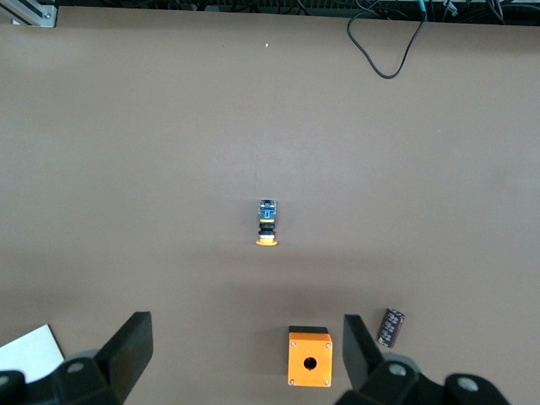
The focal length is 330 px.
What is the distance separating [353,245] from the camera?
59.8 centimetres

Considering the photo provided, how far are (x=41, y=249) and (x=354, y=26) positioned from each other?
0.719m

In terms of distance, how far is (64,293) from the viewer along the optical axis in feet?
2.026

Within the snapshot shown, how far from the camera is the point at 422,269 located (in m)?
0.595

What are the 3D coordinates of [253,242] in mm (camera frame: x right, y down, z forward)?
(-34, 71, 604)

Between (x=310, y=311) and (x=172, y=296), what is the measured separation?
260mm

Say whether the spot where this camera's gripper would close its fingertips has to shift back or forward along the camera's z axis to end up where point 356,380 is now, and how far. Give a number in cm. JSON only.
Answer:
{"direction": "back", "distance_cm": 4.0}

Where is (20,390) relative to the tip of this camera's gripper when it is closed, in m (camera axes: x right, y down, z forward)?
(-0.066, -0.003, -0.064)

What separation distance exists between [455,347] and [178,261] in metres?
0.536

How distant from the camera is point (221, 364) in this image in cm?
61.1

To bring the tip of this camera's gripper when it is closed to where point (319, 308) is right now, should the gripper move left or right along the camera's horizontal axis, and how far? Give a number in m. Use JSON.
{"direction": "right", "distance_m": 0.098}

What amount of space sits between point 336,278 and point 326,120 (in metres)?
0.290

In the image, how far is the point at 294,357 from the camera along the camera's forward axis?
0.544m

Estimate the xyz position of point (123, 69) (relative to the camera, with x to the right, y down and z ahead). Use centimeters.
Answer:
(-27.7, -25.1, 60.5)

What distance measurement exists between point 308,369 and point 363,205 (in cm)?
29.8

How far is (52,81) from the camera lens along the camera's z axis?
609mm

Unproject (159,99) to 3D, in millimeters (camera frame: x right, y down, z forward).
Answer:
(-210, -193, 604)

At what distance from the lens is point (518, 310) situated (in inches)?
23.28

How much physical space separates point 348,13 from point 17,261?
0.778 metres

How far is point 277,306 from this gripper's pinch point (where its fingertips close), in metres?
0.461

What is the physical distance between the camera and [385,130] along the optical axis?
592 millimetres

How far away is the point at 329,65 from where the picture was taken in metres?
0.593
